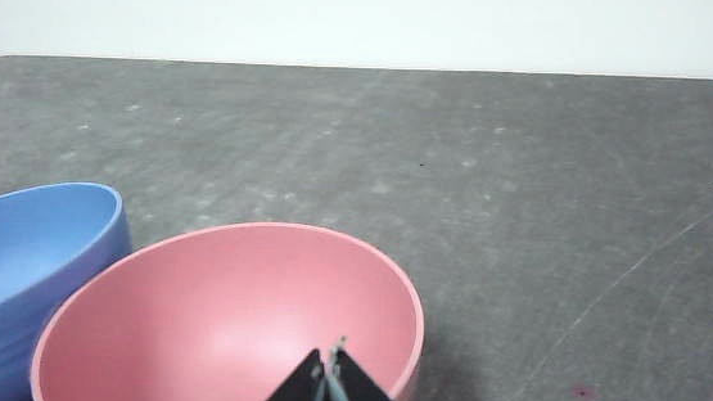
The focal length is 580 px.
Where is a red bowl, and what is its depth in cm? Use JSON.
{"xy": [170, 348], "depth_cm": 28.2}
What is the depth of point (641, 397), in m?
0.28
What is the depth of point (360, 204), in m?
0.45
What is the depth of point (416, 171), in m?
0.50
